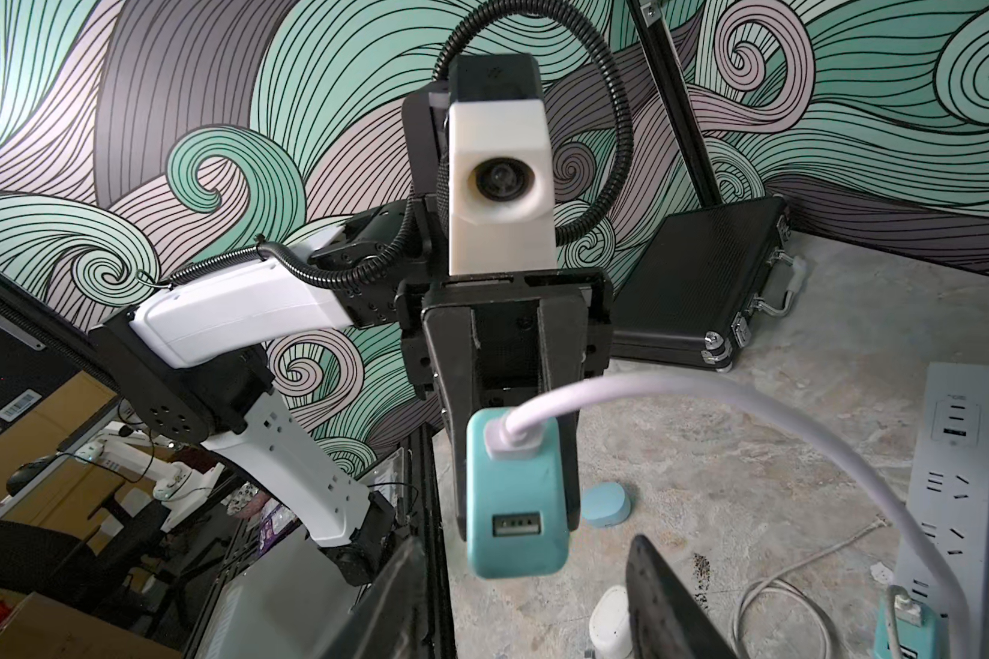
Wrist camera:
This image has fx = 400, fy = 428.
Operator: Tell me the gap between the fingertips and the charger seen at (515, 502). Use a full sentence.
Robot: The charger seen at (515, 502) is located 0.5 in from the end effector's fingertips.
